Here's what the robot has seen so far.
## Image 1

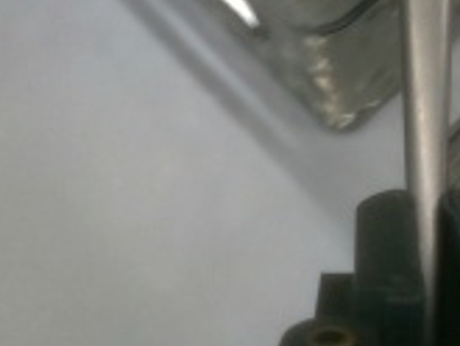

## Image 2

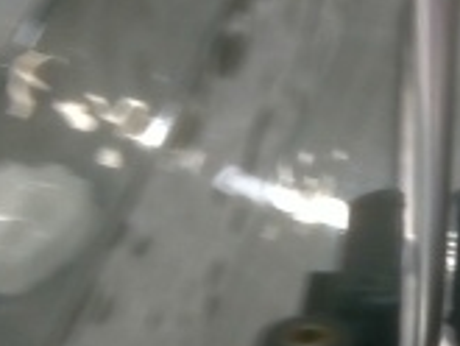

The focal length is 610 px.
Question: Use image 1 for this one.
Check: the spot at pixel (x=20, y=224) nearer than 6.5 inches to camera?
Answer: No.

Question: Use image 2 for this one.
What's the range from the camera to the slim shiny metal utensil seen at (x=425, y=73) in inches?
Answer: Approx. 3.3 inches.

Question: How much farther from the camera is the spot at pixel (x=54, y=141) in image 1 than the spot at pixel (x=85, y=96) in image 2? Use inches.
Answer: 3.2 inches.

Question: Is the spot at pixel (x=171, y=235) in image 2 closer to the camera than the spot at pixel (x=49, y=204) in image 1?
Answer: Yes.

